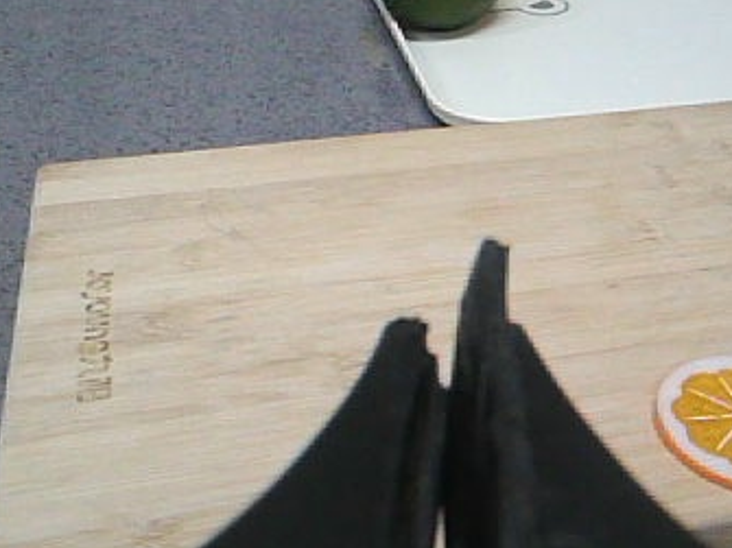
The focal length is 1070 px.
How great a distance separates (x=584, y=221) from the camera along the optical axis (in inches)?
16.68

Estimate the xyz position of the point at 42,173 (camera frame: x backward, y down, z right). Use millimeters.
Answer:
(-459, -43, -134)

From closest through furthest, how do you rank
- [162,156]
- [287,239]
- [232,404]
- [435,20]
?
[232,404] < [287,239] < [162,156] < [435,20]

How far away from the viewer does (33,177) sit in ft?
1.607

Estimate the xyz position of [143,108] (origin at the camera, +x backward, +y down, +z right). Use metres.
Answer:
(-0.546, -0.084, -0.112)

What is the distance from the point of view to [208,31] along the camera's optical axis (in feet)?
2.061

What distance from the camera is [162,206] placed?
438 millimetres

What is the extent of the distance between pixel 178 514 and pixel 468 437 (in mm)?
213

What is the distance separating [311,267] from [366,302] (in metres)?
0.030

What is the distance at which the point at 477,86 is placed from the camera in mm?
562

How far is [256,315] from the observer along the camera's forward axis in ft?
1.243

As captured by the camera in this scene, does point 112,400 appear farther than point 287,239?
No

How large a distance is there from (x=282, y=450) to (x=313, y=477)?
0.798 ft

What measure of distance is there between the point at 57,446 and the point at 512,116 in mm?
290

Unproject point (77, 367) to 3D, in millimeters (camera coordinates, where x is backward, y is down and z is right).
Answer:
(-358, 29, -91)

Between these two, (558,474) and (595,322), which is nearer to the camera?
(558,474)

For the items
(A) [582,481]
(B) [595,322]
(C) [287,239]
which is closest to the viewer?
(A) [582,481]

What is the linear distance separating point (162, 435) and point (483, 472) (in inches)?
9.78

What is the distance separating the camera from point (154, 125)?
0.530m

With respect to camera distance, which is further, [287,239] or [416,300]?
[287,239]

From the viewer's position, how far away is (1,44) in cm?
61.4

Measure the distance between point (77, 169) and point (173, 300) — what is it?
107 mm

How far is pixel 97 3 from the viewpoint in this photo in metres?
0.664
